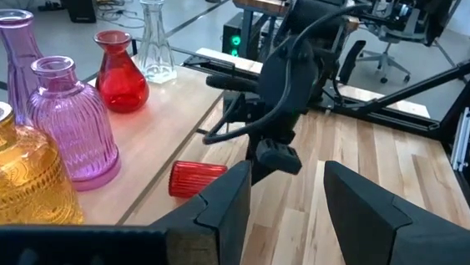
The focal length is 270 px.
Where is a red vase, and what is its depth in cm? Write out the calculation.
Position in the image: (121, 85)
Edge pixels: (102, 32), (131, 111)
Size in the image = √((131 − 102)² + (111 − 32)²) = 84 px
True size ≈ 10.8 cm
Depth = focal length × true size ÷ size in the image = 270 × 10.8 ÷ 84 = 34.7 cm
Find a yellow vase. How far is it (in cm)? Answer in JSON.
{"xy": [37, 200], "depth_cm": 18.9}
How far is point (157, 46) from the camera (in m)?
0.44
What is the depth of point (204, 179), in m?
0.43
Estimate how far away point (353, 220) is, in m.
0.08
